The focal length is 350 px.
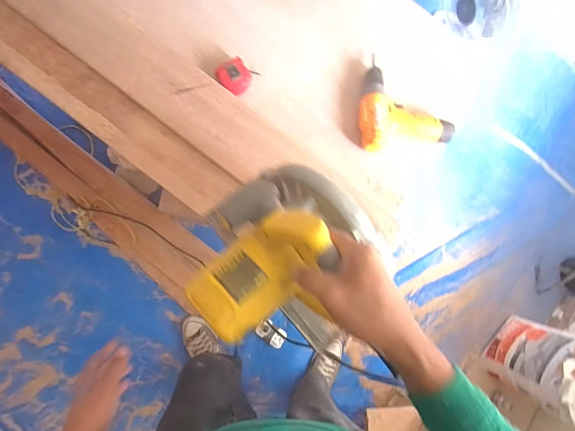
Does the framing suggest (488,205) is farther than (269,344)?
Yes

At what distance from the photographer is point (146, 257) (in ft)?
4.24

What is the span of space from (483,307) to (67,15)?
5.342ft

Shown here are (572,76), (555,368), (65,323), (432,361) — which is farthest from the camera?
(572,76)

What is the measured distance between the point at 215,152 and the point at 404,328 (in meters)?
0.49

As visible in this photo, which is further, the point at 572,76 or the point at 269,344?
the point at 572,76

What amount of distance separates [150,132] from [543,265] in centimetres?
162.3

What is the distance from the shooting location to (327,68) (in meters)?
0.76

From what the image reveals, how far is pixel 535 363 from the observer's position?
1190 millimetres

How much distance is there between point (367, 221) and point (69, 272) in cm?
121.1

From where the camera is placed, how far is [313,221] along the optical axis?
0.37m

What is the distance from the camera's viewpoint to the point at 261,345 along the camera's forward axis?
4.300 feet

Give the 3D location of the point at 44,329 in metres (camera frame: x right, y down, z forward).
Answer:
(-0.837, 0.392, 1.214)

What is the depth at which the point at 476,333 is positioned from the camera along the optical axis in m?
1.41

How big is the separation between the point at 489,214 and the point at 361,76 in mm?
1052

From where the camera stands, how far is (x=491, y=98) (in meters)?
1.49

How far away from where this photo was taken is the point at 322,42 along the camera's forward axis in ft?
2.53

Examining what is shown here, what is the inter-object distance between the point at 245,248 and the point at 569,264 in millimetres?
1571

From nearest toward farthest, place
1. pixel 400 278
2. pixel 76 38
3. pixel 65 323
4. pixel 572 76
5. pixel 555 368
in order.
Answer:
pixel 76 38, pixel 555 368, pixel 65 323, pixel 400 278, pixel 572 76

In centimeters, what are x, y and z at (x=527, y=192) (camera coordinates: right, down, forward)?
(104.1, -9.9, 153.1)

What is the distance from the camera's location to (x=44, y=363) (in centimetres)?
121.3

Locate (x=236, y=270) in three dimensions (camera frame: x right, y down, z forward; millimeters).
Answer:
(-64, 68, 438)

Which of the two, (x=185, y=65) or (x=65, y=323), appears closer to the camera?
(x=185, y=65)
